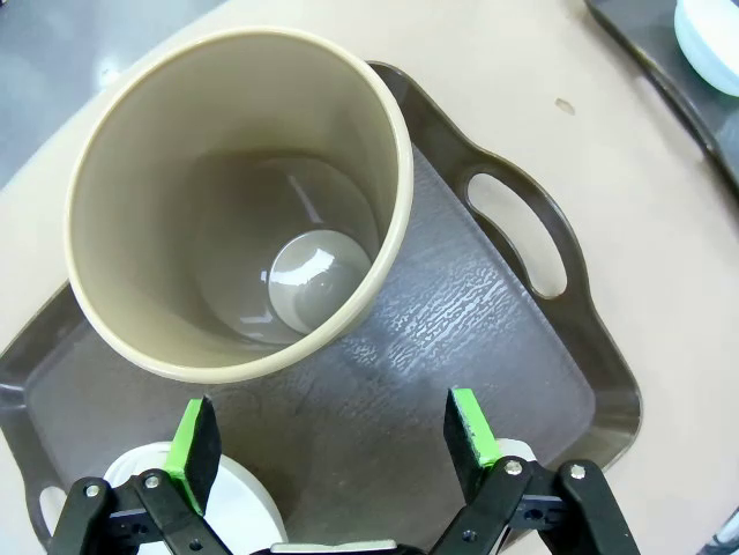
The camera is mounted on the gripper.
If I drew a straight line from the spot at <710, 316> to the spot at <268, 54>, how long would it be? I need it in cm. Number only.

32.0

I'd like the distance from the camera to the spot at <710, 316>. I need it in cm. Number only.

22.9

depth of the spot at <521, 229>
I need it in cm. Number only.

24.7

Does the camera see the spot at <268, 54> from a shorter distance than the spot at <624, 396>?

Yes

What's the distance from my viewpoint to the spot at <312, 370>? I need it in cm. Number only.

24.0

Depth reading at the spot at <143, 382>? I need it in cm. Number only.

24.6

